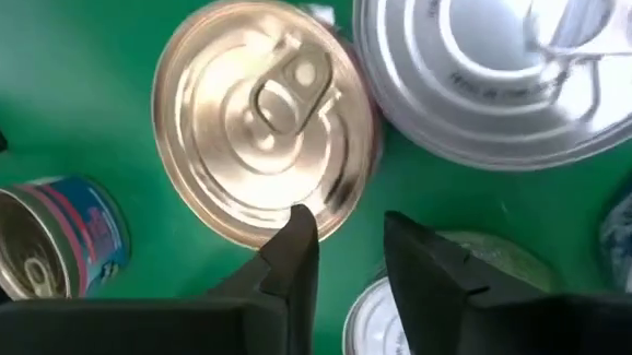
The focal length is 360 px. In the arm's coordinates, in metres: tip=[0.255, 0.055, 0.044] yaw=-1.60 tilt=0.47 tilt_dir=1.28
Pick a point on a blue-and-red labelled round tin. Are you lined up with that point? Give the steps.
Blue-and-red labelled round tin: pixel (630, 232)
Where the gripper would land: (394, 182)
Error right in the picture ~ 0.081 m
Error up in the picture ~ -0.006 m
Picture right, in the arm's axes = (cos(yaw), sin(yaw)) = (cos(-1.60), sin(-1.60)) = (-0.029, -1.000)
Picture up, in the arm's axes = (-sin(yaw), cos(yaw)) = (1.000, -0.029)
Move = error right * picture right + error up * picture up = 0.081 * (-0.029, -1.000) + (-0.006) * (1.000, -0.029) = (-0.008, -0.081) m
New position = tip + move = (0.255, 0.055) + (-0.008, -0.081) = (0.247, -0.026) m
Distance to move = sqrt((-0.008)**2 + (-0.081)**2) = 0.081 m
Lined up (within 0.02 m)? 0.081 >= 0.02, so no
